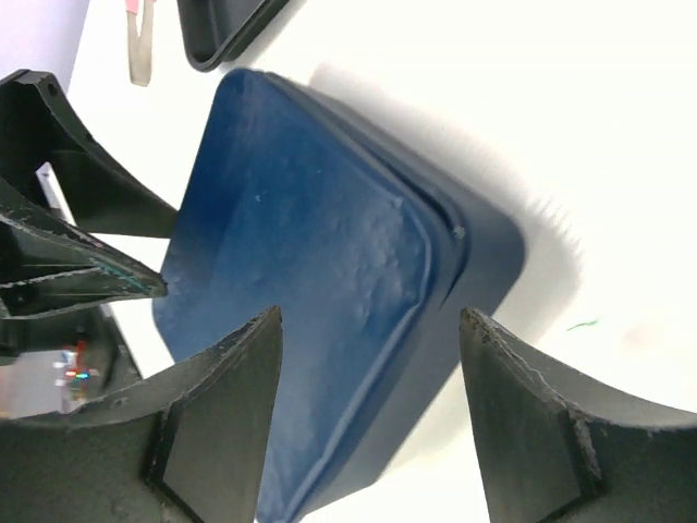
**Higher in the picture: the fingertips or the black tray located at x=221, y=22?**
The black tray located at x=221, y=22.

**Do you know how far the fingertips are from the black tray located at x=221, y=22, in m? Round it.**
~0.36 m.

